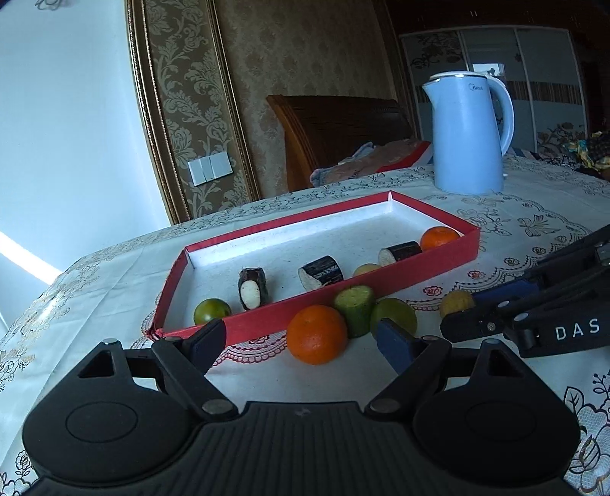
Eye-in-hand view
Any idea how wide the orange at (x=316, y=333) is (millimeters)? Format: JSON
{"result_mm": 41}
Which object has the greater depth, the pale blue kettle or the orange at (x=316, y=333)? Format: JSON
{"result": "pale blue kettle"}
